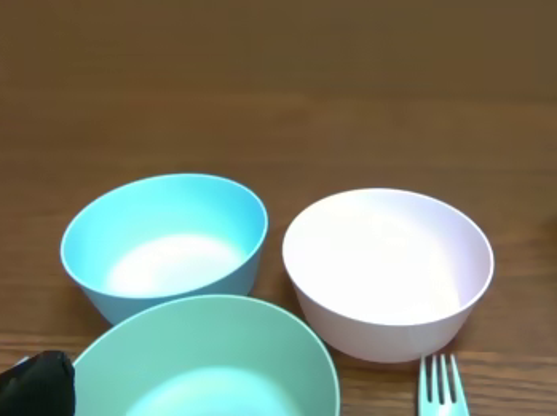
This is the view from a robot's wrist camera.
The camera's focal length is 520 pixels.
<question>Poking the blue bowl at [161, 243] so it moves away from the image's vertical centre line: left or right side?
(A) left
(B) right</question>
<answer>B</answer>
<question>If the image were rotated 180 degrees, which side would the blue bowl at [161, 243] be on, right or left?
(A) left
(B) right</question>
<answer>B</answer>
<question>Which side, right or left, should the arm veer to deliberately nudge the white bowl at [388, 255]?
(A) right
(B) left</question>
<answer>A</answer>
